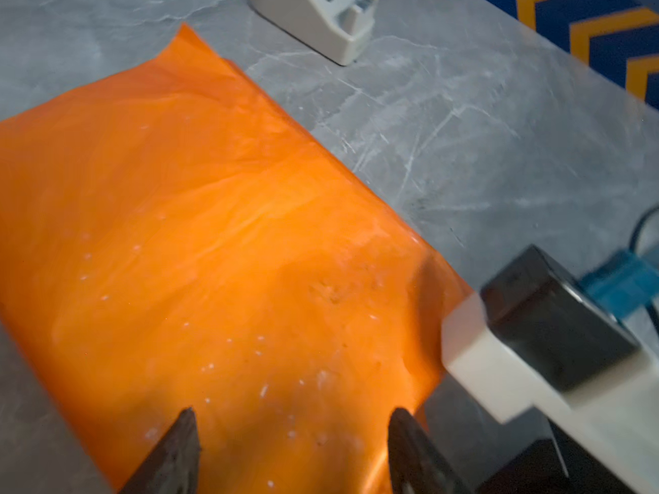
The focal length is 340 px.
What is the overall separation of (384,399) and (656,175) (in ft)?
1.375

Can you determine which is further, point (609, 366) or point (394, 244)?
point (394, 244)

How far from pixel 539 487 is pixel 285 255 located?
13.7cm

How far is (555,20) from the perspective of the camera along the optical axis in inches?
19.13

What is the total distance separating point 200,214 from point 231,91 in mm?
70

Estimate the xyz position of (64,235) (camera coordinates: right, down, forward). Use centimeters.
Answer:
(-9.4, -0.4, 11.2)

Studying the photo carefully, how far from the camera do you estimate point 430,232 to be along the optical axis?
0.265 meters

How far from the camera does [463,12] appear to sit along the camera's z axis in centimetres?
42.1

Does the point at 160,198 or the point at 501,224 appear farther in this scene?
the point at 501,224

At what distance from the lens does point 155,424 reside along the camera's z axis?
0.104 metres

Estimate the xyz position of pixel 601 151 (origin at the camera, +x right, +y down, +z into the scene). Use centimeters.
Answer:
(27.4, -9.2, 37.3)

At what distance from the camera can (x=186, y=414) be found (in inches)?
3.39

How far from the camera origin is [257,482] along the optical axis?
4.18 inches

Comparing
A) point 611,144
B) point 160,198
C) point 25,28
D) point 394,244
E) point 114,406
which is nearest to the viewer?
point 114,406

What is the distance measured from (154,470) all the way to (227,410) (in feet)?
0.148

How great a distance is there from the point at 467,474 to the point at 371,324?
4.89 inches

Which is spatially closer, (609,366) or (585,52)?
(609,366)

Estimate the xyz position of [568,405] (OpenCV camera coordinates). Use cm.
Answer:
(7.3, 4.6, 11.5)

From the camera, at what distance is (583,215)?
32.3 centimetres

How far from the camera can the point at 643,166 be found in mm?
381

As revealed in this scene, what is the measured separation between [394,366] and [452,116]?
0.882 feet

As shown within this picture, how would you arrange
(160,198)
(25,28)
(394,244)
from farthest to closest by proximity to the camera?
(25,28), (394,244), (160,198)

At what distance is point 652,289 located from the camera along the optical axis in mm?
110
